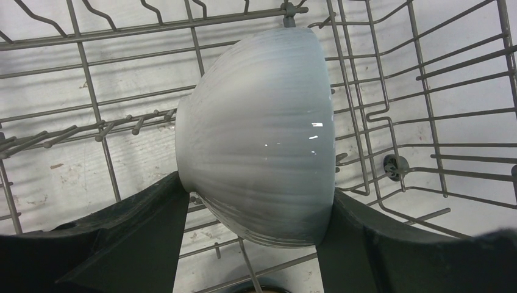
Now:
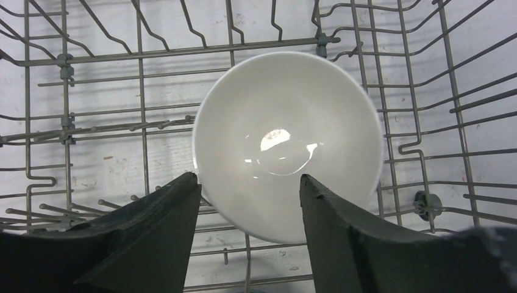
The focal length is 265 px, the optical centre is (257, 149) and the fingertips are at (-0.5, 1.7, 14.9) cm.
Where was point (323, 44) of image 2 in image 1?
[291, 15]
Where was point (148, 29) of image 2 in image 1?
[87, 4]
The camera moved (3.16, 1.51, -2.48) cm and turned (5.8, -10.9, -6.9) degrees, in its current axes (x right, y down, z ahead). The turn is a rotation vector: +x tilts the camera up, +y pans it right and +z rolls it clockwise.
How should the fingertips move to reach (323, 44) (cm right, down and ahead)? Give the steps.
Same point in image 1: (291, 15)
Lens distortion: small
Corrected for the turn = (291, 15) rotated by (-5.8, 10.9, 6.9) degrees = (356, 50)
Parallax in x = 356 − 323 = 33 px
Pixels from centre = 356 − 257 = 99 px
Depth = (focal length × move right − pixels from centre × move ahead) / parallax = (265 × 3.16 − 99 × (-2.48)) / 33 = (837.4 − (-245.52)) / 33 = 1082.92 / 33 = 32.8 cm
Right of the camera ≈ 8.3 cm
Down from the camera ≈ -13.1 cm
From the fingertips = (right, down, depth) − fingertips = (8.3, -13.1, 32.8) − (-0.5, 1.7, 14.9) = (8.8, -14.8, 17.9) cm
If I closed now, would that point be between the fingertips? no
